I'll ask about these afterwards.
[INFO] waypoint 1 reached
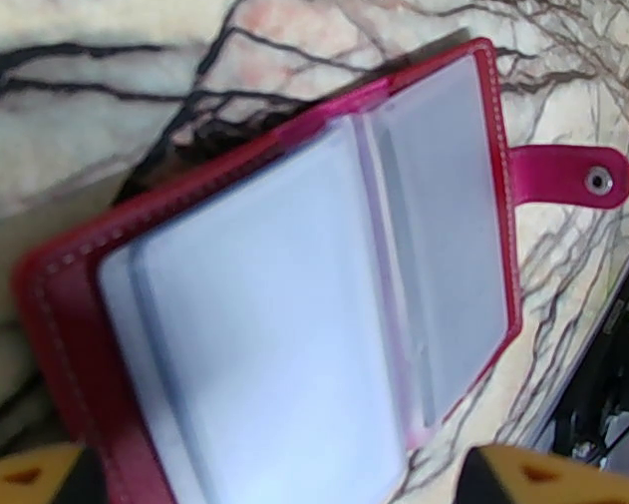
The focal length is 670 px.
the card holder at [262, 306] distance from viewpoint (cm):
12.0
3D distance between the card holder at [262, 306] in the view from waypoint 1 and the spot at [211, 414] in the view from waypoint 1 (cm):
2.2
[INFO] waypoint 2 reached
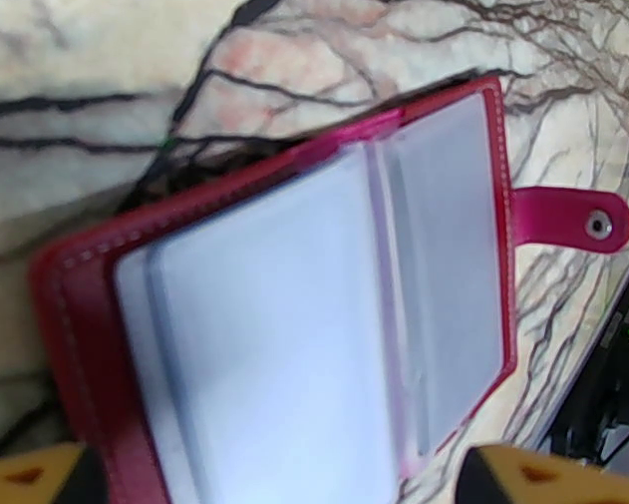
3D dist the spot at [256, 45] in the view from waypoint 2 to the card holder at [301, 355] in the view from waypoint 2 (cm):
6.0
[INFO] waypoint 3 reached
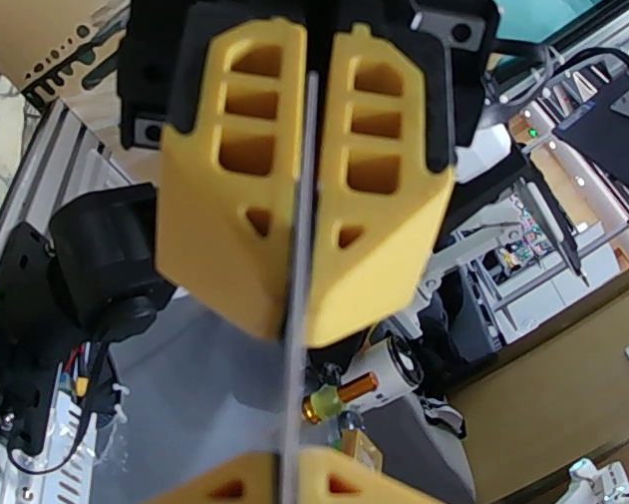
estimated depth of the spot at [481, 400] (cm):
329.3
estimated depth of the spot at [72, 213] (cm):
38.3
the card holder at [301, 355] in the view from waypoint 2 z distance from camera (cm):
12.9
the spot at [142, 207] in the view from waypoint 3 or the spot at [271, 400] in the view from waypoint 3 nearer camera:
spot at [142, 207] in the view from waypoint 3
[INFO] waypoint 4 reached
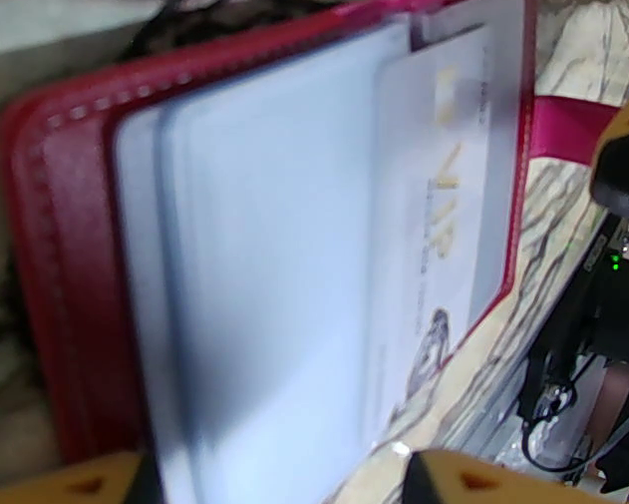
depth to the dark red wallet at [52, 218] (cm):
6.6
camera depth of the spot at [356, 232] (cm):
11.4
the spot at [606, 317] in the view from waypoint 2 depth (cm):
38.3
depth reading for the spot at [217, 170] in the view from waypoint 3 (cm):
11.5
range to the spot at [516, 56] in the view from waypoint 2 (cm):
22.4
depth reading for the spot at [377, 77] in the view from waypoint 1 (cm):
15.5
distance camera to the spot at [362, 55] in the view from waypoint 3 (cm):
13.1
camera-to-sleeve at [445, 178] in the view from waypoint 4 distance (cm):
14.0
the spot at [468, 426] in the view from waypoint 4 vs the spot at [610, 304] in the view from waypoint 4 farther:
spot at [610, 304] in the view from waypoint 4
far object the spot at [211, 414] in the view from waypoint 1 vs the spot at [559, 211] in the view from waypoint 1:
spot at [559, 211] in the view from waypoint 1
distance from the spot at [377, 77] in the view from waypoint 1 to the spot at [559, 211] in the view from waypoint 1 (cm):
15.6
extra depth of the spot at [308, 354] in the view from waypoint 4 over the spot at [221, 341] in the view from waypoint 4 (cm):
2.2
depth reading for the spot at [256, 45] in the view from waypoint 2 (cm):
12.2
